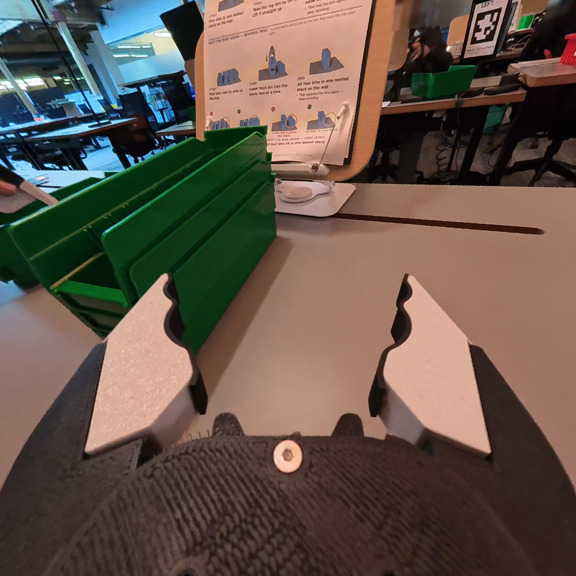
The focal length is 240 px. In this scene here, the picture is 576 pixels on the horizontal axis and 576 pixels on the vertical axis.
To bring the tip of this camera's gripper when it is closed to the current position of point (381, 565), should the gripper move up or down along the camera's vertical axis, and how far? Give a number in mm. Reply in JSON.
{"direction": "down", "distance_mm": 57}

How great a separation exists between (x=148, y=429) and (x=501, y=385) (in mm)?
95

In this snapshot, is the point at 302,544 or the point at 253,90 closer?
the point at 302,544

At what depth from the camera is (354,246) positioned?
38.2 centimetres

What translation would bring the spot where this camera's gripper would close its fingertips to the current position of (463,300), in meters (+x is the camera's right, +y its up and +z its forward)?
(0.199, -0.028, 0.122)

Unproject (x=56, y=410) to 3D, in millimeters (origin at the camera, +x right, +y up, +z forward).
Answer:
(-59, -31, 61)

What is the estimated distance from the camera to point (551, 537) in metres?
0.04

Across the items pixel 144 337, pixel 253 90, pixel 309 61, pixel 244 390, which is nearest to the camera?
pixel 144 337

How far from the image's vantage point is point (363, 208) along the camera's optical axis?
1.544 feet

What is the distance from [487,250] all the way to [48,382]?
0.56 meters

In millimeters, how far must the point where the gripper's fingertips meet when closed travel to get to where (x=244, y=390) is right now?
142

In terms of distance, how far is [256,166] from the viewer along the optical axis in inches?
12.47

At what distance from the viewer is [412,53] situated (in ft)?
4.20

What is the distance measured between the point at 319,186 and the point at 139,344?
1.847 feet

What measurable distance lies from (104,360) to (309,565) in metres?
0.07

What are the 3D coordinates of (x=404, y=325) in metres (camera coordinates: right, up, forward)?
(0.045, -0.015, 0.094)

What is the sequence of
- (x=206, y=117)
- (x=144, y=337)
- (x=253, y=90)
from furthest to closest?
(x=206, y=117), (x=253, y=90), (x=144, y=337)

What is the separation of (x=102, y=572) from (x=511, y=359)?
0.960 feet

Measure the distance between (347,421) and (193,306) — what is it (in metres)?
0.21

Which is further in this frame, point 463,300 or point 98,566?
point 463,300

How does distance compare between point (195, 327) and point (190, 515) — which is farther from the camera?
point (195, 327)

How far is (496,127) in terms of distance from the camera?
2862 millimetres

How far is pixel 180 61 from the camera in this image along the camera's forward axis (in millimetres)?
4968

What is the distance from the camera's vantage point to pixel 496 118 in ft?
9.13

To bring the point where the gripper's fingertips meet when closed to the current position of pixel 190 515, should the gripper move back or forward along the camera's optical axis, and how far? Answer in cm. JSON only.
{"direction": "back", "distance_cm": 11.1}

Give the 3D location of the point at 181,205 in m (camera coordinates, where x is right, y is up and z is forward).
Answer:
(-0.092, 0.071, 0.209)

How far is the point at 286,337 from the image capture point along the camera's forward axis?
26.9 centimetres
